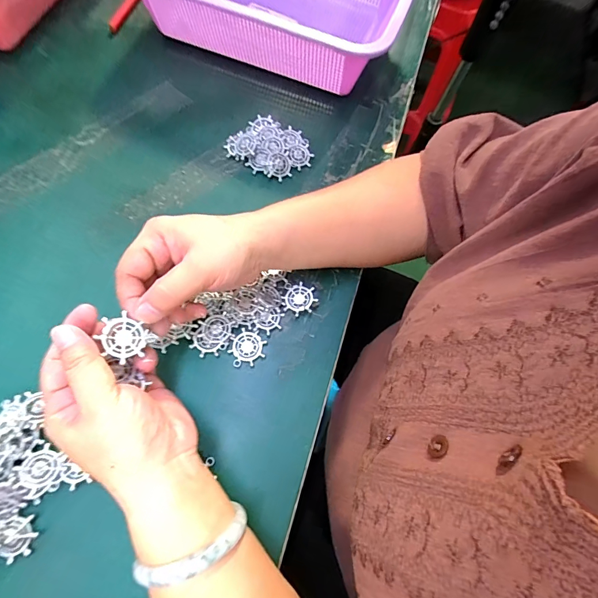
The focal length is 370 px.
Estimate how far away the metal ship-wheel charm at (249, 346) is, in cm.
31.7
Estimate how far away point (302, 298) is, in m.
0.334
